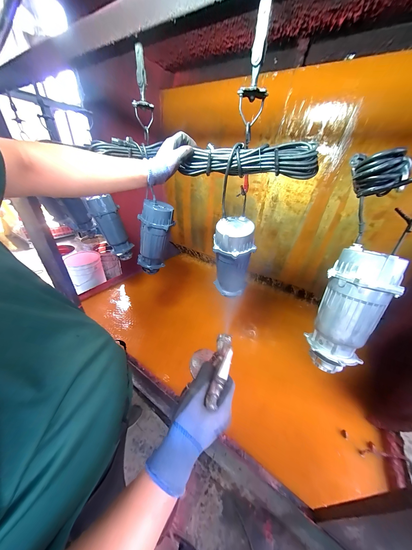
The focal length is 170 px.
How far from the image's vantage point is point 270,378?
3.578ft

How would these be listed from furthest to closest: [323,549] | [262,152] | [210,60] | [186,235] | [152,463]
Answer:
1. [186,235]
2. [210,60]
3. [323,549]
4. [262,152]
5. [152,463]

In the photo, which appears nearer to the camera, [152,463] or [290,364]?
[152,463]

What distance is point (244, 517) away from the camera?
908 mm

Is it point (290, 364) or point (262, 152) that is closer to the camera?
point (262, 152)

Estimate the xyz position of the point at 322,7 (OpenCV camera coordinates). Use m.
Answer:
(0.472, -1.083, 0.705)

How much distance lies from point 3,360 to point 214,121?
1753 millimetres

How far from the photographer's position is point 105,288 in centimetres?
152.4

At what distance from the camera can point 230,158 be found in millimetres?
456

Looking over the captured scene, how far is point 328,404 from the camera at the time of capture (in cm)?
90.3

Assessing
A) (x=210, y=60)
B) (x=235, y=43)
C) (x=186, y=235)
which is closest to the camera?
(x=235, y=43)

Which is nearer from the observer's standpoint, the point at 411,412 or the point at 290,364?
the point at 411,412

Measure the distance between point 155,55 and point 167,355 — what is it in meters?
1.98

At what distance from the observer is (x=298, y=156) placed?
409 mm

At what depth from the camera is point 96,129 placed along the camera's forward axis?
128.8 cm

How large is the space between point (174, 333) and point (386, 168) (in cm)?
134.3

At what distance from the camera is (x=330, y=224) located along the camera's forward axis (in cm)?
106.6

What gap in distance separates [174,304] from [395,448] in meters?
1.46

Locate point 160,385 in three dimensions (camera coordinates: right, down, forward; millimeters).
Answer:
(-230, 551, 870)

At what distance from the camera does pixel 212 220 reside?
5.091 ft

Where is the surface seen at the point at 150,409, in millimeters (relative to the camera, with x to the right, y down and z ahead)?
(-371, 903, 1167)

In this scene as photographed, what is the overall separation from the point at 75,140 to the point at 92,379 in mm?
2116

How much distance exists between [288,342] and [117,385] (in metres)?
1.19
